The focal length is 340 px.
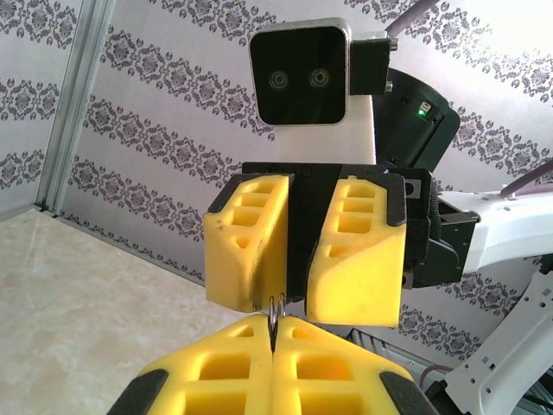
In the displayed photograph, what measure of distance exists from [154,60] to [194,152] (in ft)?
0.616

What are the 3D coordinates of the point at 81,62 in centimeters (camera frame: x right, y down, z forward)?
(-35.7, -27.9, 63.6)

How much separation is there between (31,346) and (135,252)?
13.38 inches

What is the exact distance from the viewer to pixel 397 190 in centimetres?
12.6

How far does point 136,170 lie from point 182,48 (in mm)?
260

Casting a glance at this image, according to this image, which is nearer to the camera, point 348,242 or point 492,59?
point 348,242

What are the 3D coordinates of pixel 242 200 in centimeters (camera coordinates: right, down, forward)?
(-1.1, -0.4, 13.1)

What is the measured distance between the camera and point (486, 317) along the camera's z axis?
0.734 metres

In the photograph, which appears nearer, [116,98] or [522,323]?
[522,323]

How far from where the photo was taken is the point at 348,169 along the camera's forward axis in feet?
0.495

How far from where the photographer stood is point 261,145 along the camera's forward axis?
67.0 cm

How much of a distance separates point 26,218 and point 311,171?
66.0cm

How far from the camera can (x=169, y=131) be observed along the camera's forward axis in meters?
0.679

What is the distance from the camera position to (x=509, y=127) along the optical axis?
621 mm

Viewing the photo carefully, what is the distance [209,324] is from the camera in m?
0.577

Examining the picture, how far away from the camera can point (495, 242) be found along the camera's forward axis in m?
0.272

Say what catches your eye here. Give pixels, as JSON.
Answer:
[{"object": "keyring", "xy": [274, 316]}]

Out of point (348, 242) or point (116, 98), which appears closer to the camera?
point (348, 242)
